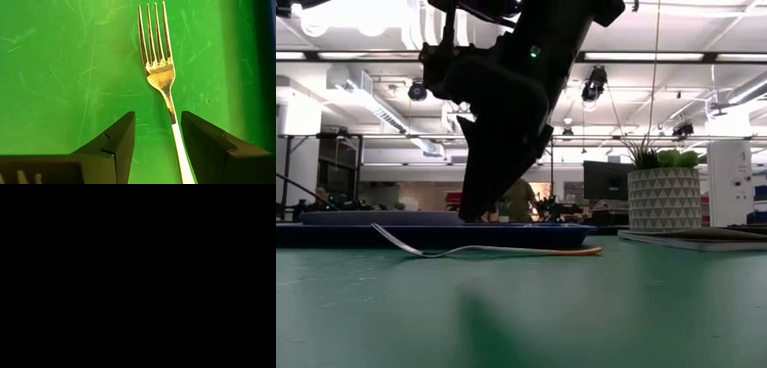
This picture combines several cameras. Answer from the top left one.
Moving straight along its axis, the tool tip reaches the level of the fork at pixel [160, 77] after 1.5 inches.
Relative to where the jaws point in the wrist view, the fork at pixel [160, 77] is 0.7 inches up.
